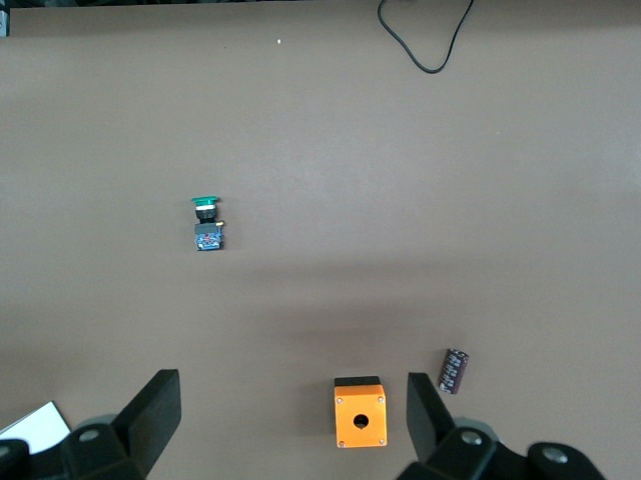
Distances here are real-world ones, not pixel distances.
how far is it the point at (506,57) to the point at (311,439)
Round it. Answer in a sentence.
Answer:
They're about 26 inches apart.
Locate the orange cube with one point. It may not be in the frame, in which case answer "can't see it".
Answer:
(360,416)
The point at (561,362) — depth? Round it. Answer in a sentence.
Answer:
Its depth is about 24 inches.
